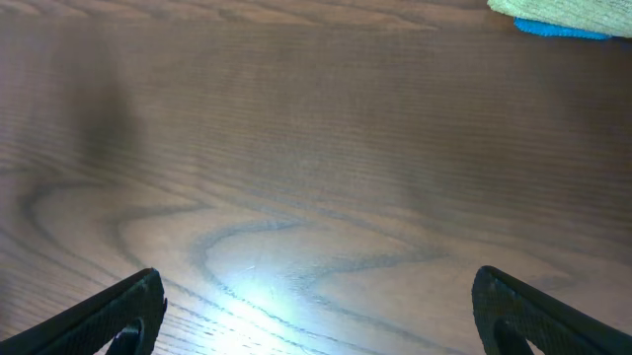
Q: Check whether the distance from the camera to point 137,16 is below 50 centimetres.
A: yes
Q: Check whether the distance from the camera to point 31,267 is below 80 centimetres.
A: yes
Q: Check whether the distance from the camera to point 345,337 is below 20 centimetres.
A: no
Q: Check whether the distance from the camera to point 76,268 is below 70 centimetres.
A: yes
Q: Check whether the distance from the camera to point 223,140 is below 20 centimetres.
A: no
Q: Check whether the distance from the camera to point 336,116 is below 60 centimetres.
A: yes
